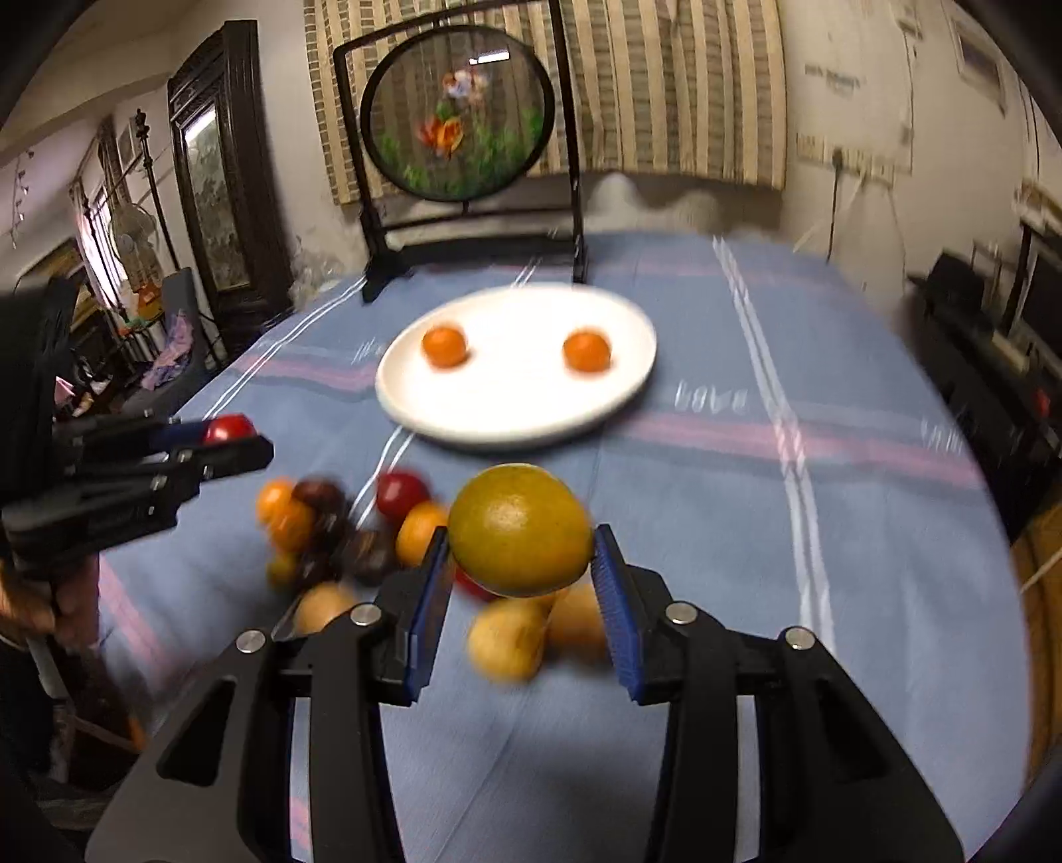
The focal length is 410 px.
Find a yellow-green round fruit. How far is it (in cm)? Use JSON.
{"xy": [522, 538], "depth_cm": 9.9}
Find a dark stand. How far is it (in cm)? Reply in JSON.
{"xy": [389, 261], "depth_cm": 62.9}
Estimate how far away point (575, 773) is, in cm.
13.8
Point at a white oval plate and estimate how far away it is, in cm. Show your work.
Pixel: (514, 391)
Edge pixels: (376, 377), (655, 353)
Span in pixels = sqrt((655 - 376)**2 + (377 - 353)**2) = 280 px
True span ~ 24.7 cm
Distance = focal length * true span / span in pixels = 410 * 24.7 / 280 = 36.2 cm
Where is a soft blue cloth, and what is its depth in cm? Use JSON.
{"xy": [787, 469], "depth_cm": 24.8}
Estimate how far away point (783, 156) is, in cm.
68.3
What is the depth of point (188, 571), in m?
0.24
